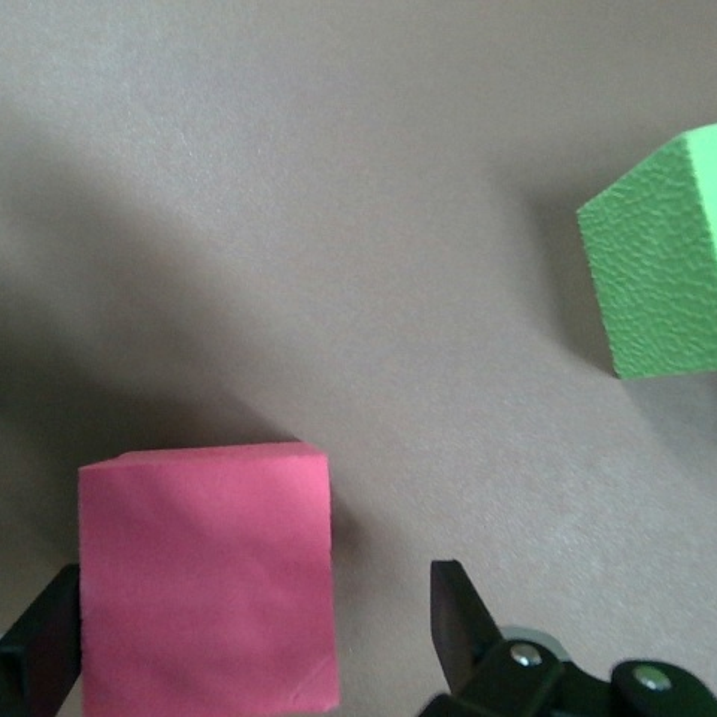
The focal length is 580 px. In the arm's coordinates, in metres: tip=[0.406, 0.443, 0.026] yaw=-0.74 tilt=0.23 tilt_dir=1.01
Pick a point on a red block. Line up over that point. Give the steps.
Red block: at (209, 577)
Where the gripper would land: (264, 571)
Error right in the picture: about -0.009 m
Error up in the picture: about 0.007 m
Picture right, in the arm's axes = (cos(yaw), sin(yaw)) = (cos(-0.74), sin(-0.74)) = (0.738, -0.674)
Picture up, in the arm's axes = (-sin(yaw), cos(yaw)) = (0.674, 0.738)
Move = error right * picture right + error up * picture up = -0.009 * (0.738, -0.674) + 0.007 * (0.674, 0.738) = (-0.002, 0.011) m
Goal = tip + move = (0.406, 0.443) + (-0.002, 0.011) = (0.404, 0.454) m
Length of the move = sqrt((-0.002)^2 + 0.011^2) = 0.011 m
Lined up before moving (within 0.02 m)? 0.011 < 0.02, so yes
